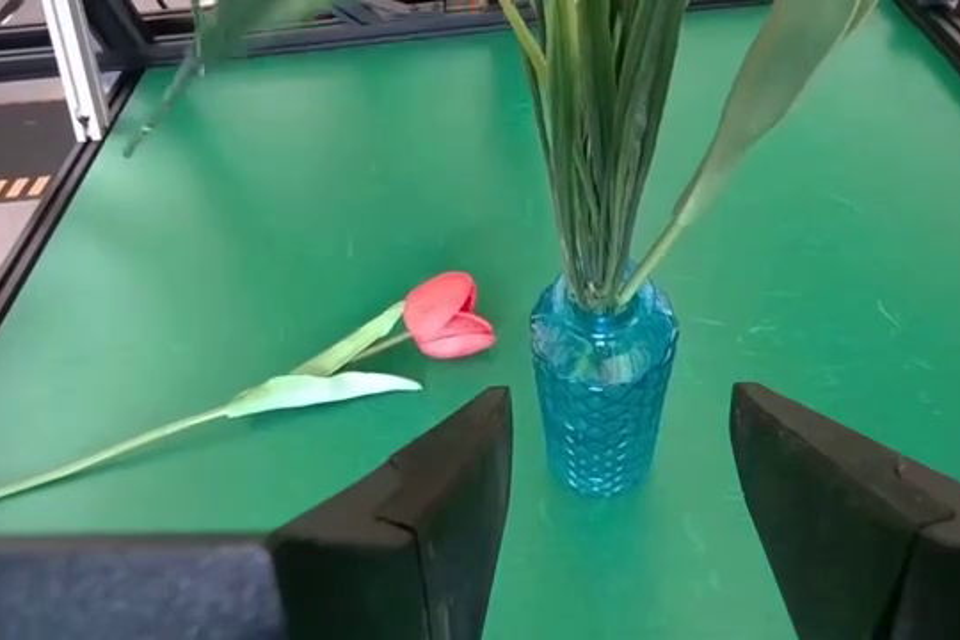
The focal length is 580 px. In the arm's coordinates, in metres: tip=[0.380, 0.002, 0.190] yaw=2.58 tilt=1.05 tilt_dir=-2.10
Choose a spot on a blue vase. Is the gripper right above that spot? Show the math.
Blue vase: at (601, 354)
Where the gripper would land: (601, 627)
Offset right in the picture ≈ 0.002 m
Offset up in the picture ≈ 0.059 m
Picture right, in the arm's axes = (cos(yaw), sin(yaw)) = (cos(2.58), sin(2.58)) = (-0.846, 0.533)
Picture up, in the arm's axes = (-sin(yaw), cos(yaw)) = (-0.533, -0.846)
Move = offset right × picture right + offset up × picture up = 0.002 × (-0.846, 0.533) + 0.059 × (-0.533, -0.846) = (-0.033, -0.049) m
Target = tip + move = (0.380, 0.002) + (-0.033, -0.049) = (0.347, -0.047) m
Length of the move = √((-0.033)² + (-0.049)²) = 0.059 m
Lined up (within 0.02 m)? 0.059 ≥ 0.02, so no
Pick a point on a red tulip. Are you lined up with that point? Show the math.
Red tulip: at (450, 331)
Where the gripper would land: (601, 627)
Offset right in the picture ≈ -0.078 m
Offset up in the picture ≈ 0.142 m
Picture right, in the arm's axes = (cos(yaw), sin(yaw)) = (cos(2.58), sin(2.58)) = (-0.846, 0.533)
Picture up, in the arm's axes = (-sin(yaw), cos(yaw)) = (-0.533, -0.846)
Move = offset right × picture right + offset up × picture up = -0.078 × (-0.846, 0.533) + 0.142 × (-0.533, -0.846) = (-0.010, -0.162) m
Target = tip + move = (0.380, 0.002) + (-0.010, -0.162) = (0.370, -0.160) m
Length of the move = √((-0.010)² + (-0.162)²) = 0.162 m
Lined up (within 0.02 m)? 0.162 ≥ 0.02, so no
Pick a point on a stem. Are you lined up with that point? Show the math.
Stem: at (175, 427)
Where the gripper would land: (601, 627)
Offset right in the picture ≈ -0.233 m
Offset up in the picture ≈ 0.100 m
Picture right, in the arm's axes = (cos(yaw), sin(yaw)) = (cos(2.58), sin(2.58)) = (-0.846, 0.533)
Picture up, in the arm's axes = (-sin(yaw), cos(yaw)) = (-0.533, -0.846)
Move = offset right × picture right + offset up × picture up = -0.233 × (-0.846, 0.533) + 0.100 × (-0.533, -0.846) = (0.144, -0.209) m
Target = tip + move = (0.380, 0.002) + (0.144, -0.209) = (0.524, -0.207) m
Length of the move = √(0.144² + (-0.209)²) = 0.254 m
Lined up (within 0.02 m)? 0.254 ≥ 0.02, so no
